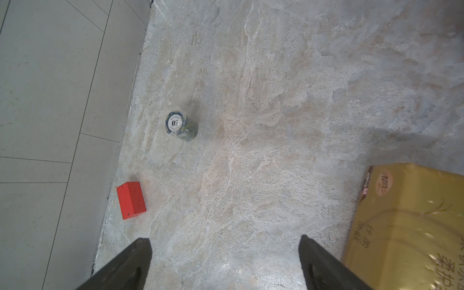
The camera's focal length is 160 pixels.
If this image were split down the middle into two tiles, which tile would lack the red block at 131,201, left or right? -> right
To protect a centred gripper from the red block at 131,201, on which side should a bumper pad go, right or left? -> left
